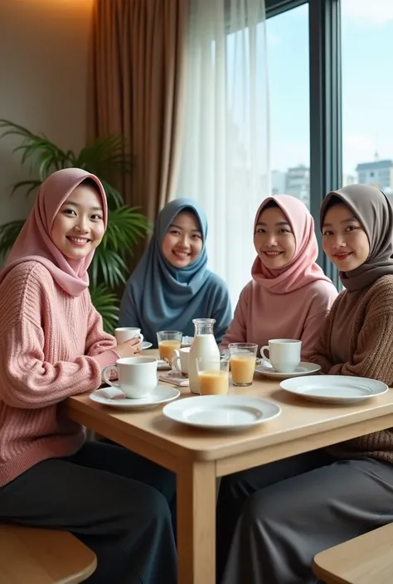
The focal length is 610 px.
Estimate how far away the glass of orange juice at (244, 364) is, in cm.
162.2
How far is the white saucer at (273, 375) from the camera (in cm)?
175.5
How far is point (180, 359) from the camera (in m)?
1.725
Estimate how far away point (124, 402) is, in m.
1.448
